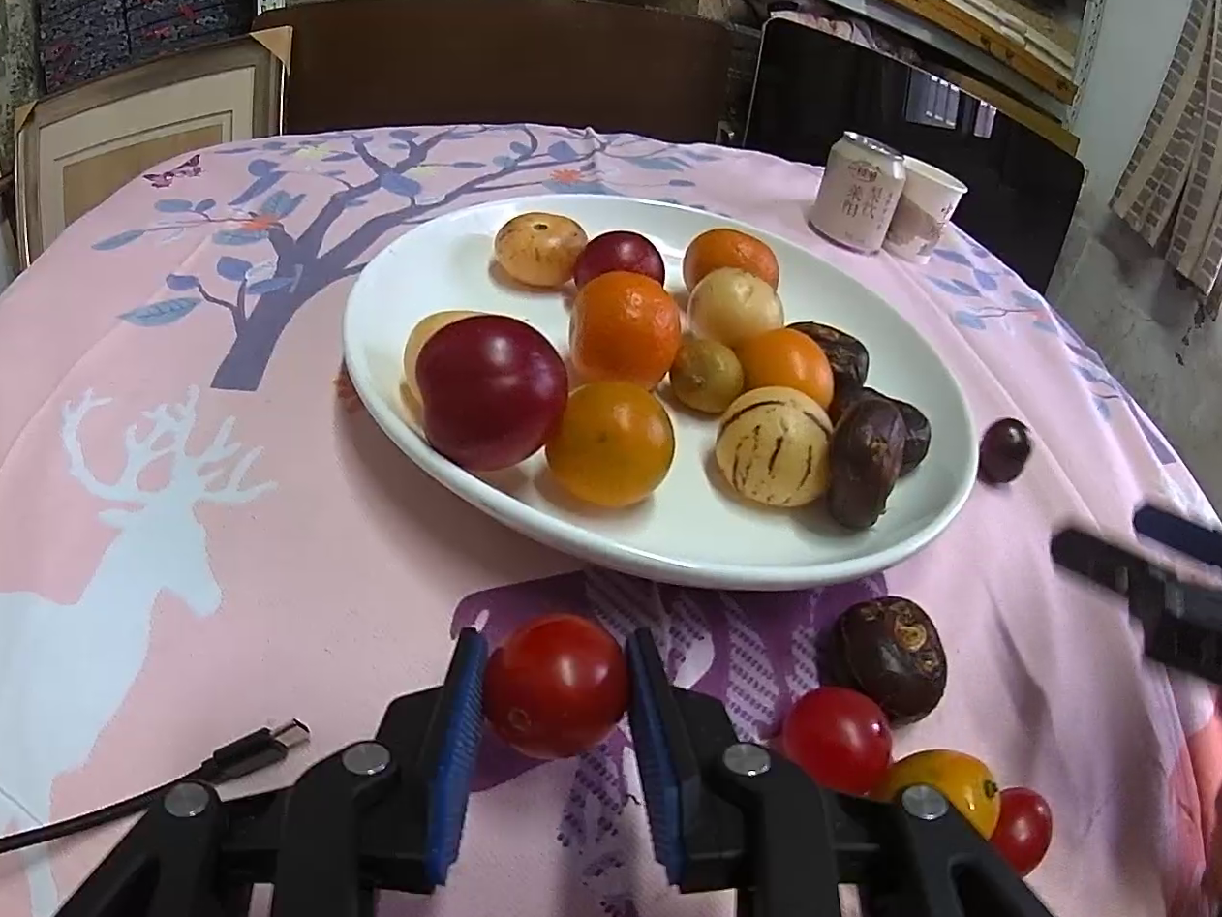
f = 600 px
Moving the brown passion fruit at (892, 658) only sideways to close the gap with the red cherry tomato at (555, 685), does it go left or right? left
Measuring how far the brown passion fruit at (892, 658) is from the large red plum at (492, 392), with the tape's end hooked on the large red plum at (492, 392), which way does the tape run across the photo: left or right? right
If the photo were read like a map with north at the top, which of the red cherry tomato at (555, 685) or the large red plum at (492, 392) would be further north? the large red plum
